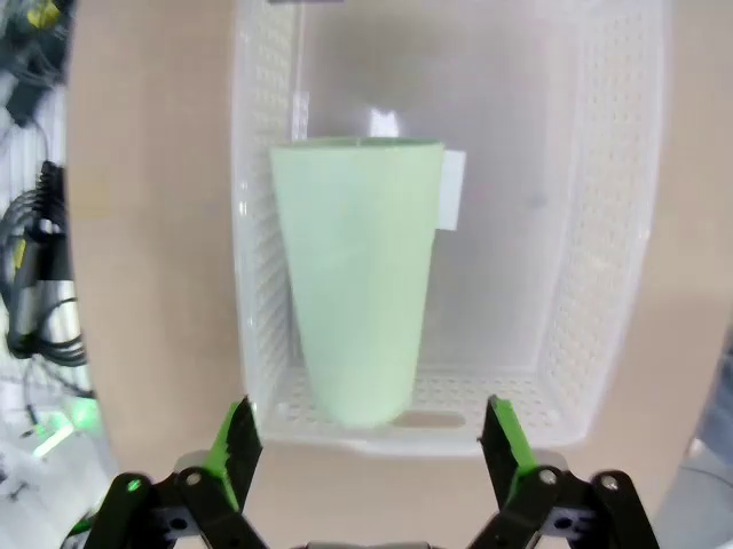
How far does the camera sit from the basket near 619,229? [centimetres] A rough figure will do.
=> 21
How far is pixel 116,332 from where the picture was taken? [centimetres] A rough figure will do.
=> 29
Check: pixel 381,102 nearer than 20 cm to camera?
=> no
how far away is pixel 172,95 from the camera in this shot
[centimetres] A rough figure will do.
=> 24
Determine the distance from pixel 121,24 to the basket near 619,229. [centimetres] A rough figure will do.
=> 36
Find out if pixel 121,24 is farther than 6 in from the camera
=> yes
